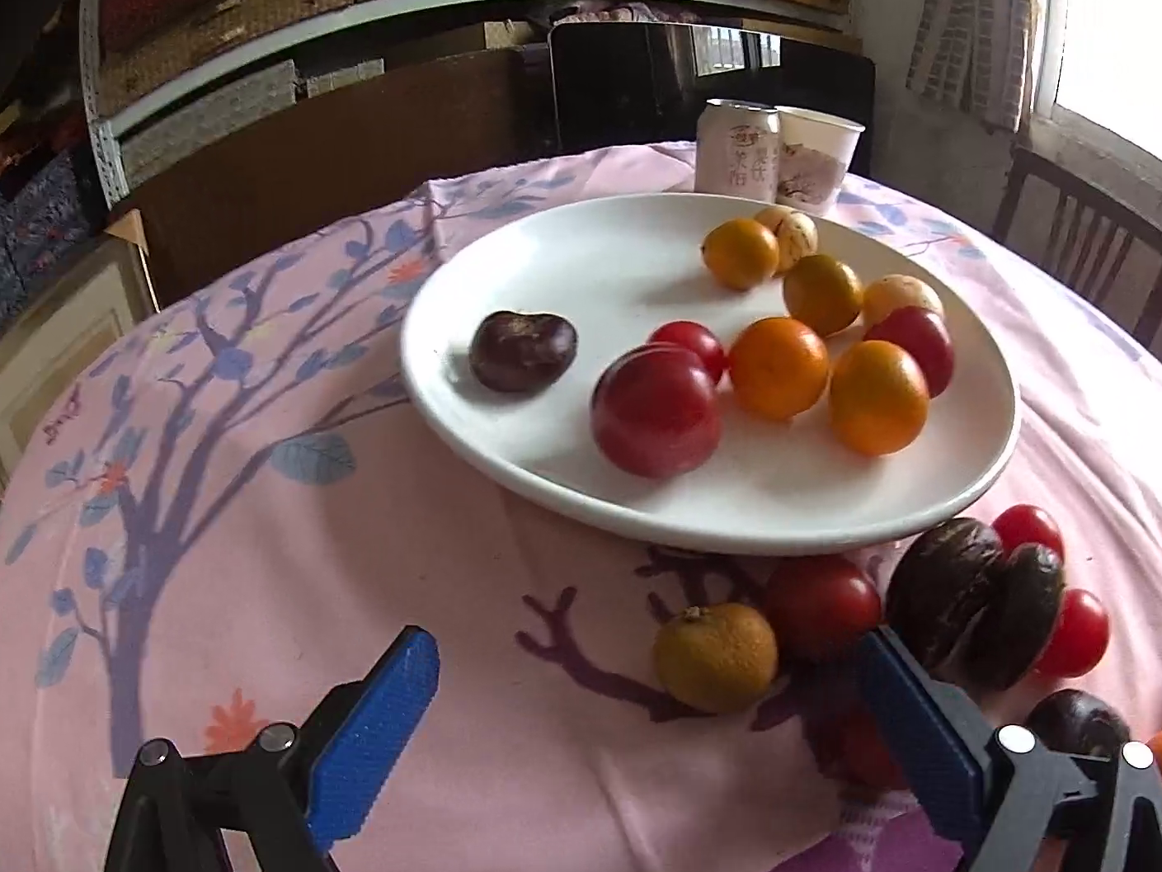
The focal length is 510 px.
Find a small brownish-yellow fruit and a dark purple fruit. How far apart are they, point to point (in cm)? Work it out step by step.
Small brownish-yellow fruit: at (717, 656), depth ≈ 10.8 cm
Dark purple fruit: at (520, 351), depth ≈ 17.6 cm
Offset in the image plane ≈ 10.7 cm
Depth offset = 17.6 − 10.8 = 6.8 cm
Straight-line distance = √(offset in the image plane² + depth offset²) = √(10.7² + 6.8²) = 12.7 cm
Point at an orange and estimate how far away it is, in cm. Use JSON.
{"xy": [878, 384], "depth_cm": 15.1}
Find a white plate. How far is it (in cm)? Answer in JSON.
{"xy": [617, 265], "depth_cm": 25.9}
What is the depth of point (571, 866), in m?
0.094
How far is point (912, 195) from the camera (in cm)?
121.0
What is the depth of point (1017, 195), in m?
0.569
